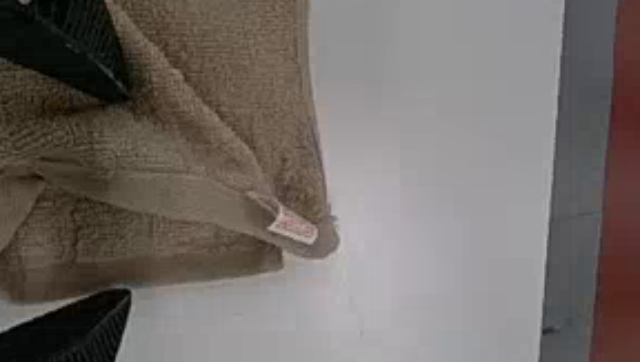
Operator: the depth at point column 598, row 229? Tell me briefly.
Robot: Maybe 181.3 centimetres.
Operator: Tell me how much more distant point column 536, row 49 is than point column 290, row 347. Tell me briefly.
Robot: Close to 7.1 centimetres.
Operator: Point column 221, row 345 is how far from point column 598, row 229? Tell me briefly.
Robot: Approximately 193.3 centimetres.
